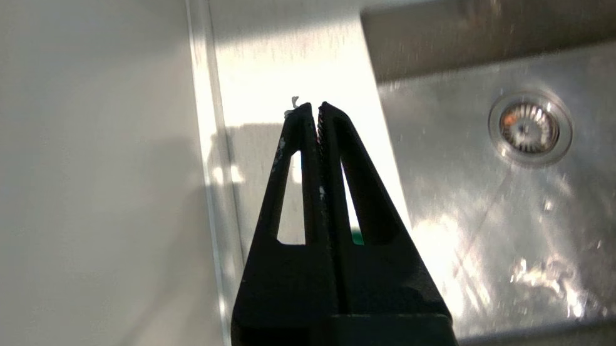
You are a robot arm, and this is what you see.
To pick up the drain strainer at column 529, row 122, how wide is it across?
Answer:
11.5 centimeters, roughly.
